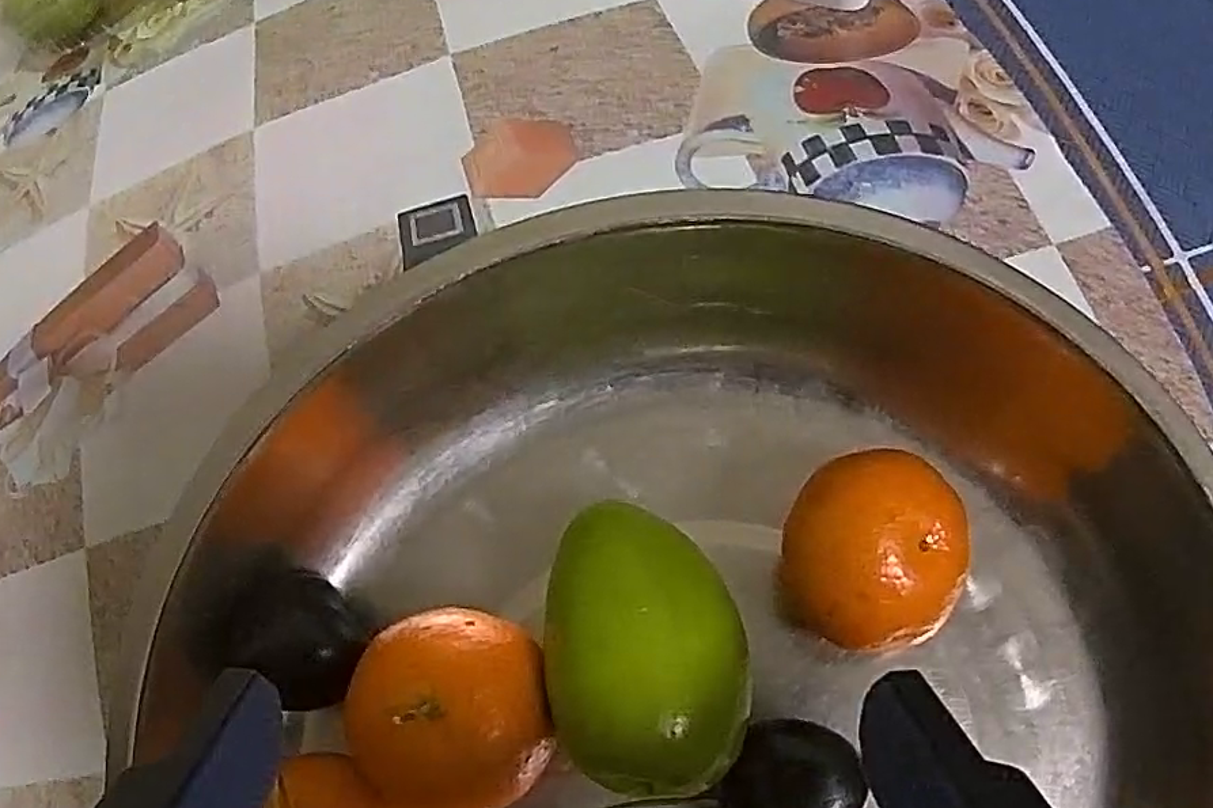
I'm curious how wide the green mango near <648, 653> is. 3.5 centimetres
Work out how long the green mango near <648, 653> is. 5.0 centimetres
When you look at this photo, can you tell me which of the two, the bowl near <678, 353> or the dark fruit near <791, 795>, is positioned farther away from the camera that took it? the bowl
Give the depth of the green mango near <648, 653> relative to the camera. 13.1 centimetres
